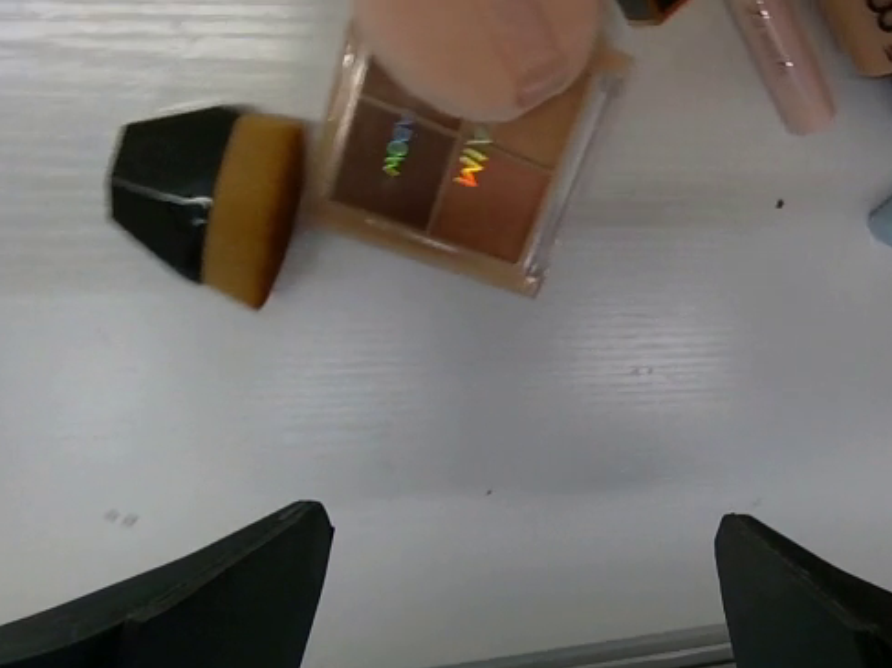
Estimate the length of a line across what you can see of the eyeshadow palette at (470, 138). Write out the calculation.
True size ≈ 6.6 cm
Edge pixels: (333, 93), (577, 174)
Apparent size = √((577 - 333)² + (174 - 93)²) = 257 px
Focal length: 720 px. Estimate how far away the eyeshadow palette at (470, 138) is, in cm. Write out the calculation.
Depth = focal length × true size / apparent size = 720 × 6.6 / 257 = 18.5 cm
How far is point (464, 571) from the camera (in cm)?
25.9
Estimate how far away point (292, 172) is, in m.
0.17
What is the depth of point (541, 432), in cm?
23.8
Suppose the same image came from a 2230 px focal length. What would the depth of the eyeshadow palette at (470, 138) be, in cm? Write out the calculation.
Depth = focal length × true size / apparent size = 2230 × 6.6 / 257 = 57.3 cm
